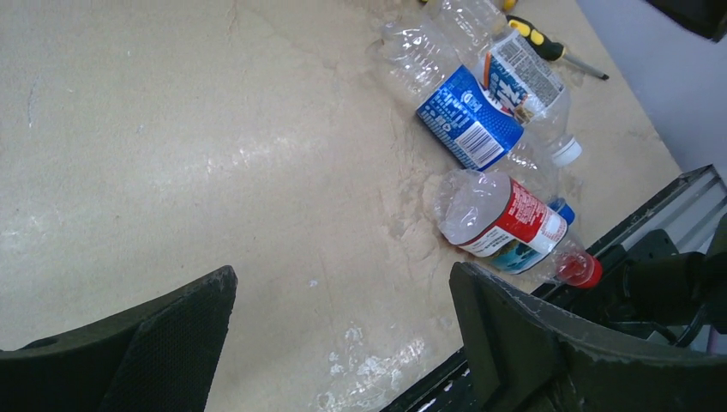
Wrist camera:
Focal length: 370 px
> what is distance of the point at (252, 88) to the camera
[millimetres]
Its depth is about 284 mm.
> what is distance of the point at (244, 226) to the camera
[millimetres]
Its depth is about 250 mm.
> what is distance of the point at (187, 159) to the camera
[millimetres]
Its depth is about 249 mm.
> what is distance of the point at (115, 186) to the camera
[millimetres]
Its depth is about 227 mm.
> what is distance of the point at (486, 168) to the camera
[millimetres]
Its depth is about 311 mm.
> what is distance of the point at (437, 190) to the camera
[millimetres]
Its depth is about 323 mm.
